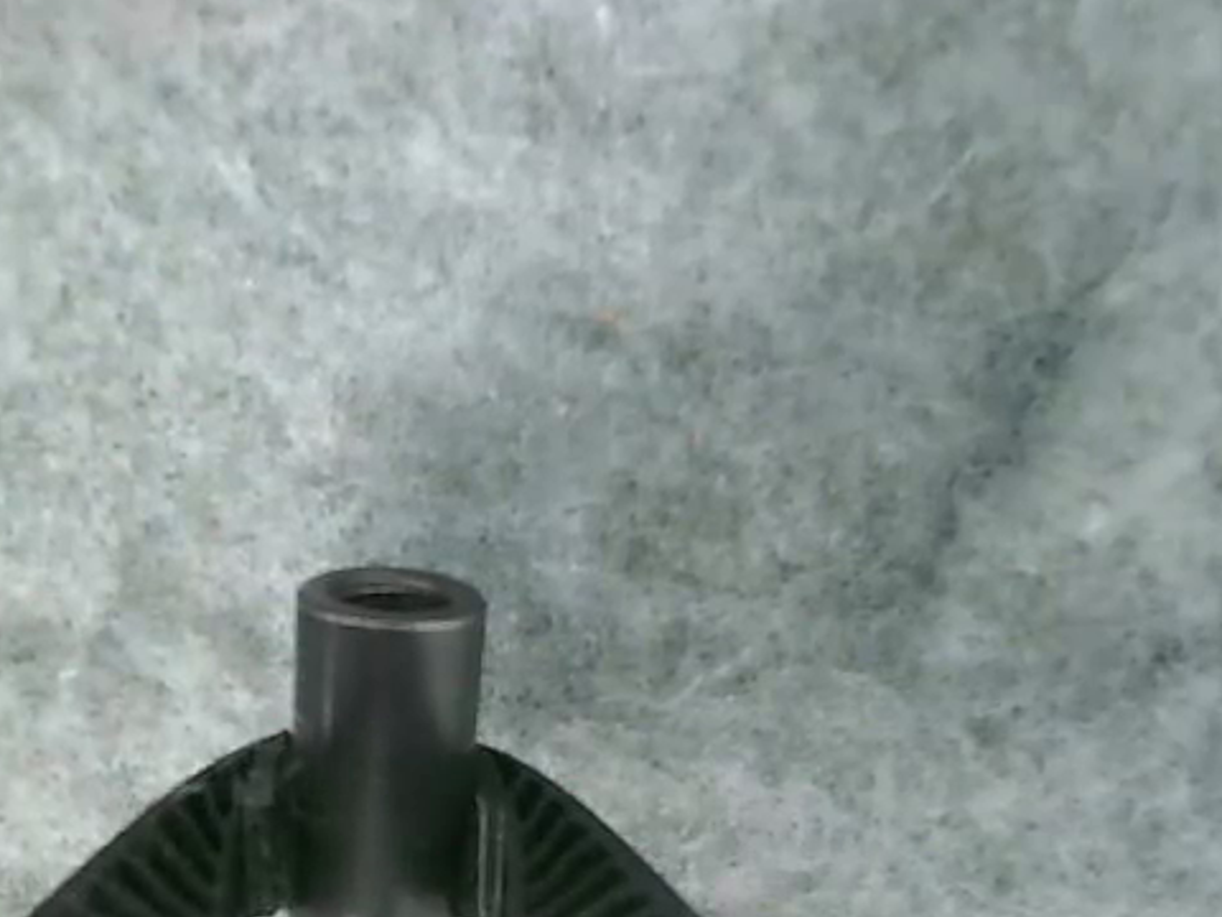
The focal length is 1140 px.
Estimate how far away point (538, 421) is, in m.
0.133
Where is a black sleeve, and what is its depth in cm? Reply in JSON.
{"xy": [385, 681], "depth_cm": 11.0}
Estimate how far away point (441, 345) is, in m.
0.132
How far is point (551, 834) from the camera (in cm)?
11.3
